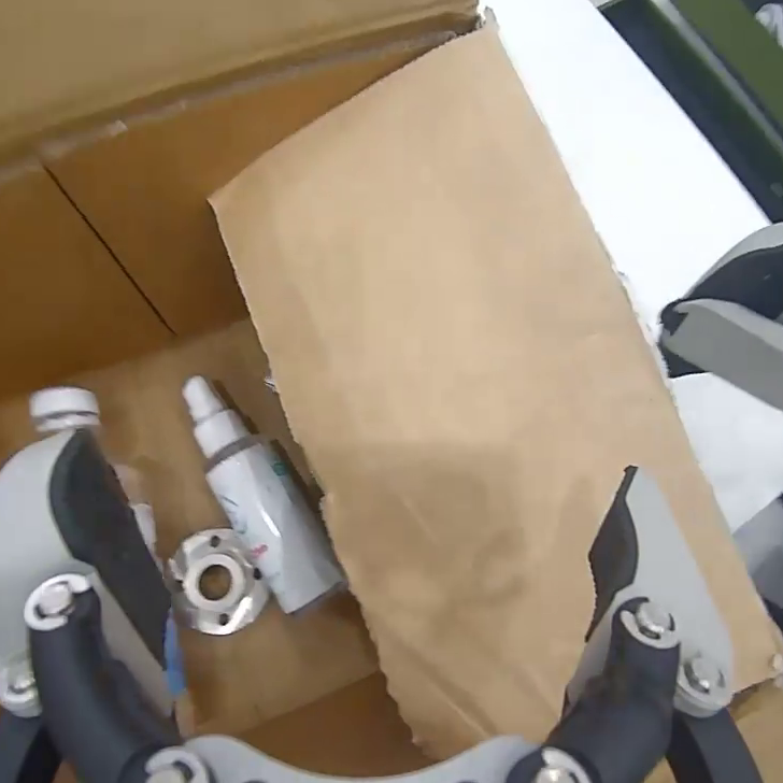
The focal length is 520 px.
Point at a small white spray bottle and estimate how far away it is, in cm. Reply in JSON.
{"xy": [246, 509], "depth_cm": 26.5}
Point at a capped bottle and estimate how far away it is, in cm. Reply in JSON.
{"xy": [65, 406], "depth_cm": 25.1}
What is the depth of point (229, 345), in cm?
30.7
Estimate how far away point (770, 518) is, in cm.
97.6
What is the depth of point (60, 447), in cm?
9.7
